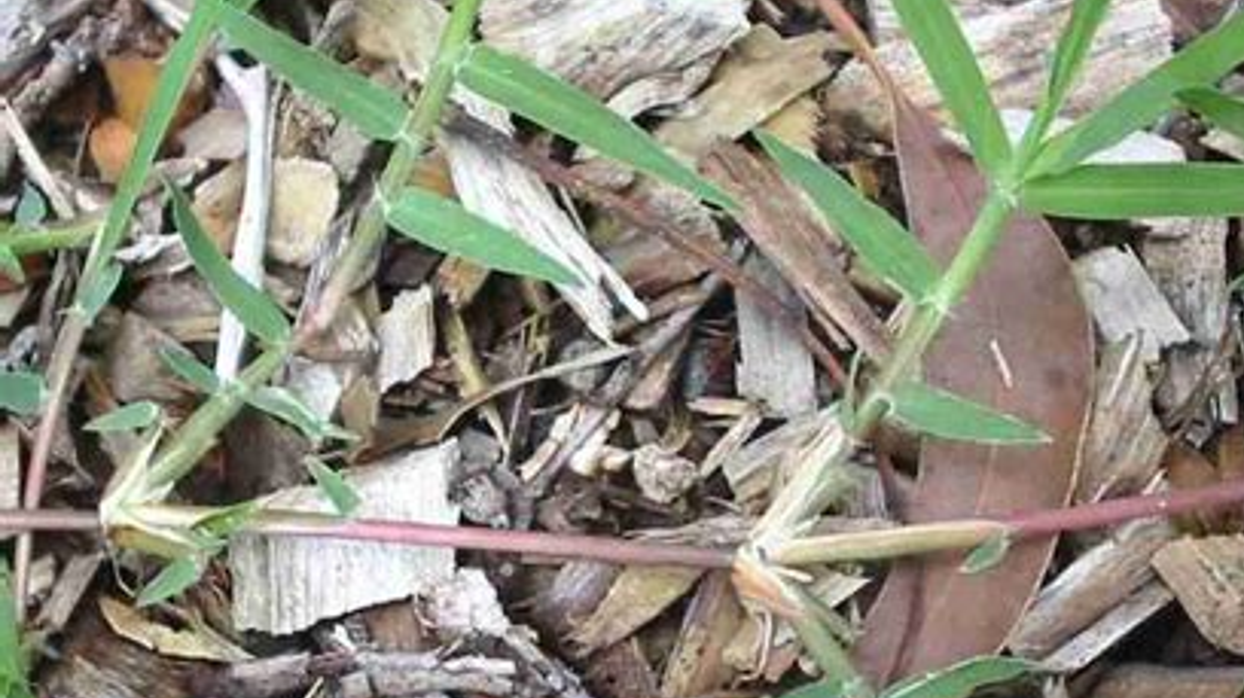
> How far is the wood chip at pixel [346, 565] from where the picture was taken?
52.6 cm.
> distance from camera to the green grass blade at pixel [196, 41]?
50.2 cm.
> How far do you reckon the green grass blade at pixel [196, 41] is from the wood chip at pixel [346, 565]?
8.9 cm.
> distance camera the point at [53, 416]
52.6 cm.
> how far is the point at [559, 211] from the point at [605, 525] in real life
5.2 cm.
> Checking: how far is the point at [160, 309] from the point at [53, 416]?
2.7 cm.
